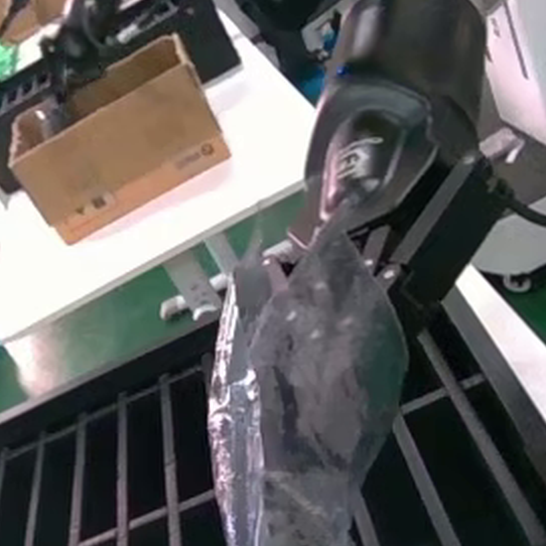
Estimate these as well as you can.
Exceeds 10 cm in width: the packaging at (144, 135)? Answer yes or no.

yes

Please tell me the depth of the packaging at (144, 135) as seen from the camera. I need it in cm. Reply in plain English.

It's about 119.9 cm away.

